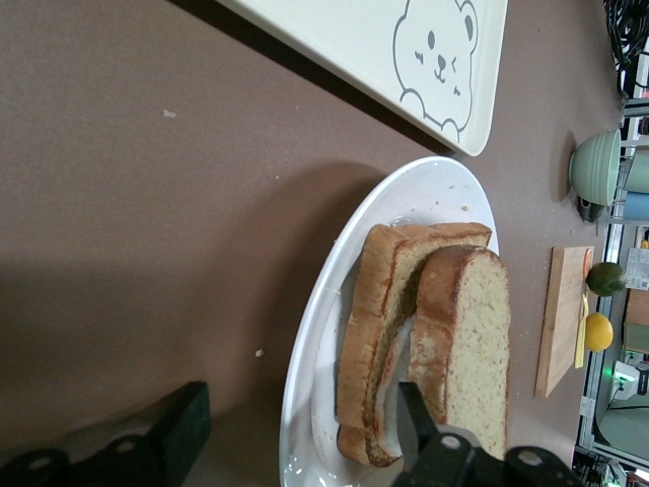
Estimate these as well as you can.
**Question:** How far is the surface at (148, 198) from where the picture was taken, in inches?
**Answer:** Somewhere near 5.0 in.

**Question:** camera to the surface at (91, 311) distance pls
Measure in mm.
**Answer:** About 116 mm from the camera.

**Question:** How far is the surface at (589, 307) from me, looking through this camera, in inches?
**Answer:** Around 35.9 in.

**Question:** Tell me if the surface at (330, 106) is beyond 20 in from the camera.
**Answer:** No.

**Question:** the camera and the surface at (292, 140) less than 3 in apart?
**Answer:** No.

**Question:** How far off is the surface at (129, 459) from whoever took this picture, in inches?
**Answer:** It's about 4.1 in away.

